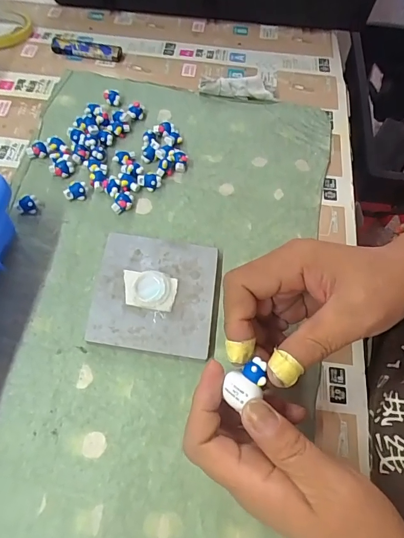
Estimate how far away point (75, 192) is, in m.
0.354
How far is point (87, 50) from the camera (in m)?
0.452
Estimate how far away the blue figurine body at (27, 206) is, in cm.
35.2
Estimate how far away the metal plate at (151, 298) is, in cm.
32.2
